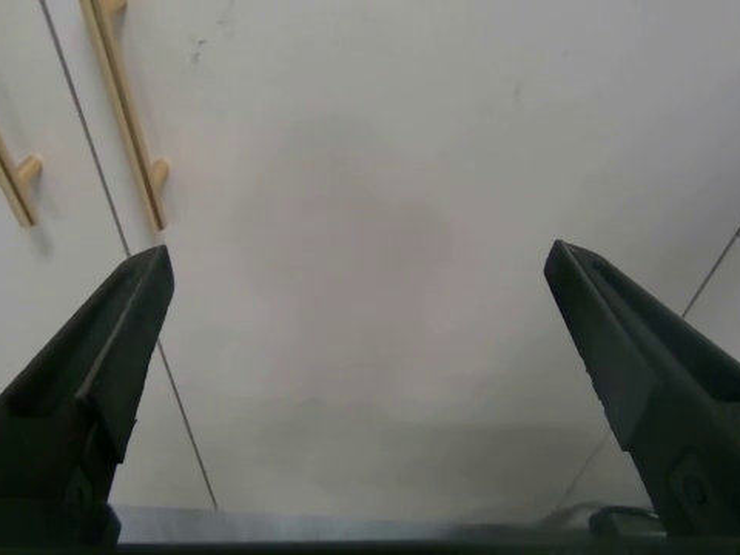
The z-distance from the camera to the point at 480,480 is 52.6 centimeters.
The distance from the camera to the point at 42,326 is 33.5 centimeters.
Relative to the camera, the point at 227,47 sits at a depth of 21.4 centimeters.
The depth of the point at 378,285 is 32.0 centimeters.
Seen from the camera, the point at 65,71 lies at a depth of 21.6 centimeters.
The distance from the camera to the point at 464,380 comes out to 39.5 centimeters.
